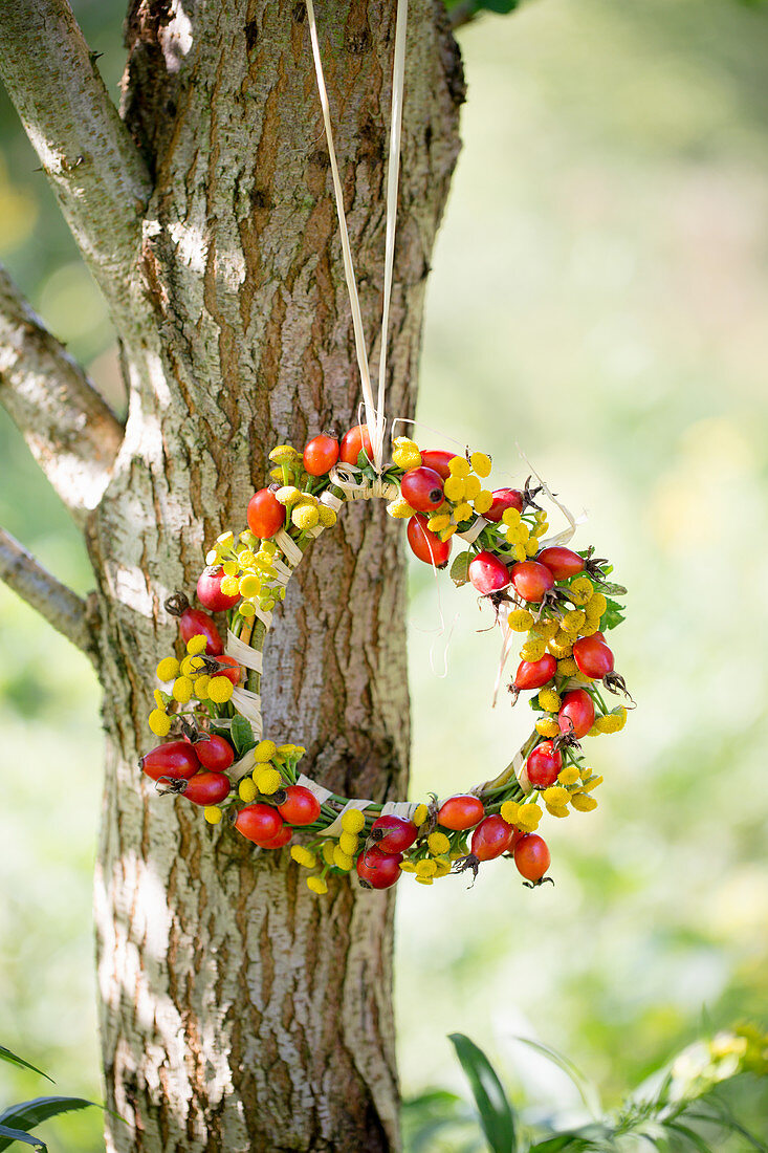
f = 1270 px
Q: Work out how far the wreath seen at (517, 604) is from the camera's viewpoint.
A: The camera is 0.484 m from the wreath seen at (517, 604).
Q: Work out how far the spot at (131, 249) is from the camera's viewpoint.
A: The camera is 0.505 m from the spot at (131, 249).
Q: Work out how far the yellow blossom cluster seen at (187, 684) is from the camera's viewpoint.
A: The camera is 0.476 m from the yellow blossom cluster seen at (187, 684).
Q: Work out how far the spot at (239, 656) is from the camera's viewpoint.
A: The camera is 0.490 m from the spot at (239, 656).
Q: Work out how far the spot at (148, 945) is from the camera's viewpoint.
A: The camera is 0.550 m from the spot at (148, 945).
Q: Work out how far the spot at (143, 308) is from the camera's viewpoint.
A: The camera is 0.506 m from the spot at (143, 308).
